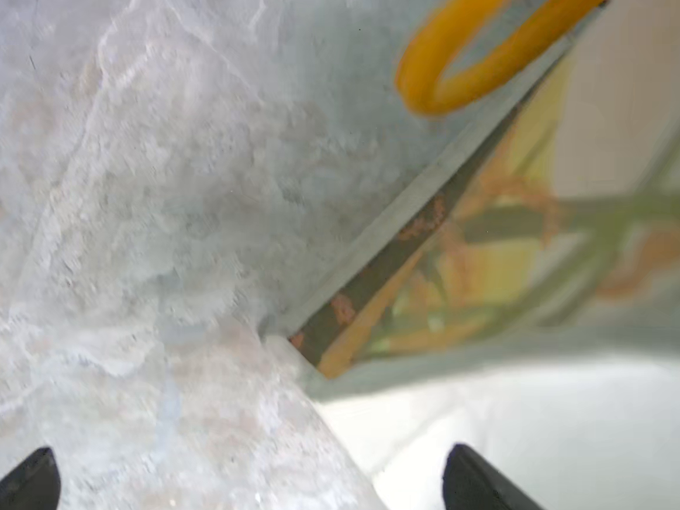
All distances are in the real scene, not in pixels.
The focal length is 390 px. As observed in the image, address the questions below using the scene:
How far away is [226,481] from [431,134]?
226 millimetres

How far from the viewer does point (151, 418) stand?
0.177m

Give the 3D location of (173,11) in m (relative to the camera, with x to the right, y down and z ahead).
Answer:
(-0.109, -0.150, 0.235)

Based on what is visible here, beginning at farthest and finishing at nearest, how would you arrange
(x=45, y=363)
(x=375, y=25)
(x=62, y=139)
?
(x=375, y=25)
(x=62, y=139)
(x=45, y=363)

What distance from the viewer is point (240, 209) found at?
0.714ft

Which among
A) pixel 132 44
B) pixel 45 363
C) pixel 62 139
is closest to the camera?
pixel 45 363

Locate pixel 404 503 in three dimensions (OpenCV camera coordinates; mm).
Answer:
(27, 109, 202)

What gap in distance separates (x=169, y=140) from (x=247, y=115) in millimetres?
51

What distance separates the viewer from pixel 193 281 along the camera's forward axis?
0.199 m

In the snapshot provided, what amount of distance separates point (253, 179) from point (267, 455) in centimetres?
13.7

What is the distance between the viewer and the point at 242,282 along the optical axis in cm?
20.8

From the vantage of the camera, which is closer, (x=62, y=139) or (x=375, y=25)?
(x=62, y=139)

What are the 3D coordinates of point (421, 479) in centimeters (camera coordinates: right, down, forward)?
(3.5, 9.8, 20.2)

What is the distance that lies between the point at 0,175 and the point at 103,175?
0.177 ft

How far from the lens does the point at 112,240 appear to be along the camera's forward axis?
189mm

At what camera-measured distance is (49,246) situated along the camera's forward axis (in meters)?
0.177

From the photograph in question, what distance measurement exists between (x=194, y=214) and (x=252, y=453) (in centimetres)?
11.8

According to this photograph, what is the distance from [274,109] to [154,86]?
0.248 feet

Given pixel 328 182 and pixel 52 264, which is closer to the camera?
pixel 52 264

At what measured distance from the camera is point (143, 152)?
0.206 meters

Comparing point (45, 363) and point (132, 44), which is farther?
point (132, 44)

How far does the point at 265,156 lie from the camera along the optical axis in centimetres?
23.1

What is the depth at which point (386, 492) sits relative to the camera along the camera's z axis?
202mm
